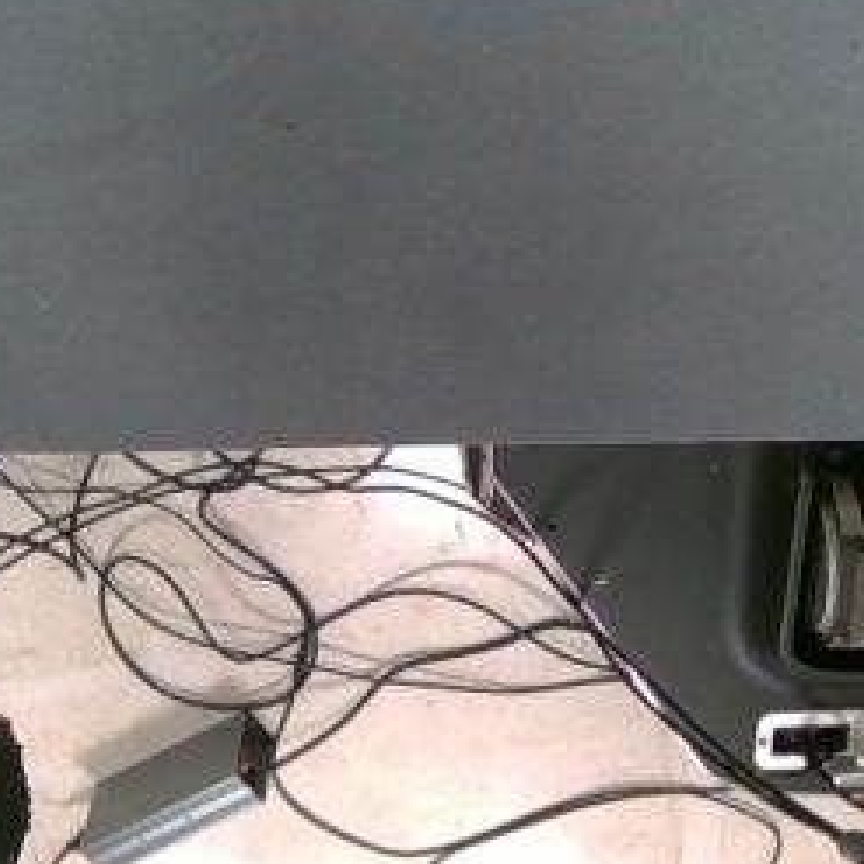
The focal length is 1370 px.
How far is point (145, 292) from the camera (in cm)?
24.7
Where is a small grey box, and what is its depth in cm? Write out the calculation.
Position in the image: (211, 771)
Opposite edges: (79, 841), (270, 746)
Span in the image = √((270 − 79)² + (841 − 746)²) = 213 px
Physical span ≈ 21.8 cm
Distance = focal length × physical span / span in the image = 1370 × 21.8 / 213 = 140.2 cm
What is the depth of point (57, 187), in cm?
23.6
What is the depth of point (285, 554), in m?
1.299
